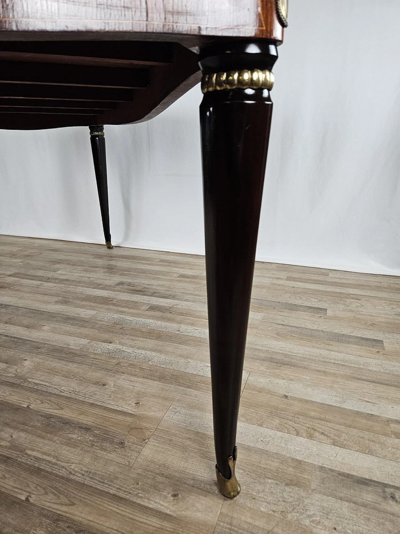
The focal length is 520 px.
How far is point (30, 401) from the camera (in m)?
1.124
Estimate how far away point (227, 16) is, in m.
0.596
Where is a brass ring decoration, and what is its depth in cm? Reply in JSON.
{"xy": [238, 80], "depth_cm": 61.8}
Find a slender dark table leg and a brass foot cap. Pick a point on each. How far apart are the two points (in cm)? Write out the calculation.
Slender dark table leg: pixel (232, 218), depth ≈ 66.5 cm
Brass foot cap: pixel (230, 482), depth ≈ 85.2 cm
Gap in the image plane ≈ 41.7 cm
Depth gap = 85.2 − 66.5 = 18.7 cm
Total distance = √(gap in the image plane² + depth gap²) = √(41.7² + 18.7²) = 45.7 cm
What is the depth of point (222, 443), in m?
0.813
